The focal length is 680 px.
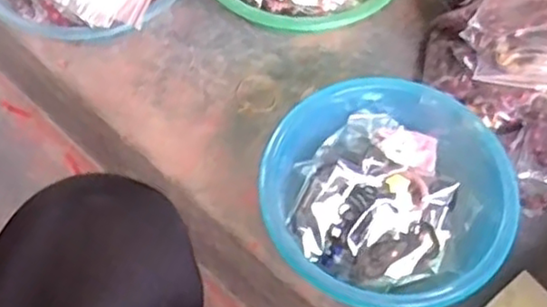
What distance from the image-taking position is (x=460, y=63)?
0.73 metres

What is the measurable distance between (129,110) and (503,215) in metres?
0.39

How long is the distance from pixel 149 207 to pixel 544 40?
0.43 meters

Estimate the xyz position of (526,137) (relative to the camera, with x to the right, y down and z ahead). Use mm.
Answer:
(256, -16, 694)

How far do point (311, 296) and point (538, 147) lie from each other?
0.909 feet

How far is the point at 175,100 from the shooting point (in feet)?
2.40

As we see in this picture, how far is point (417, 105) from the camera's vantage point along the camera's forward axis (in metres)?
0.72

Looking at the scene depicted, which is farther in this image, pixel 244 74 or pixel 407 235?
pixel 244 74

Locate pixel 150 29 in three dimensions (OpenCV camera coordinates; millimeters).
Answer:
(-138, -140, 771)

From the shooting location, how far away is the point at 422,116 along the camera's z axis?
71.9 centimetres

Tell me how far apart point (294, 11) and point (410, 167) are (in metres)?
0.21

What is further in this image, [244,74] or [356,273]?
[244,74]

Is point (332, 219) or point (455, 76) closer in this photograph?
point (332, 219)

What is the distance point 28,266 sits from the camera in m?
0.40

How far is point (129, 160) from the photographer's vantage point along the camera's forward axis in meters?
0.73

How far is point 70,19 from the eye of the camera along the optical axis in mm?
695

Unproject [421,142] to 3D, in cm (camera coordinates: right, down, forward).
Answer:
(14.2, -1.0, 65.7)

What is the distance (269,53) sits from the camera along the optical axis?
0.76 metres

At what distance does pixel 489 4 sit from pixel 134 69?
0.38m

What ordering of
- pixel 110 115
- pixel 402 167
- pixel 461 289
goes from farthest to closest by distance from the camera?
pixel 110 115, pixel 402 167, pixel 461 289

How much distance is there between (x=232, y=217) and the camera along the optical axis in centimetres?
67.2

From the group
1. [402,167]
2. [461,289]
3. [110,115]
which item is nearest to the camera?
[461,289]

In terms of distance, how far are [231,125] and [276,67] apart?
0.09 meters
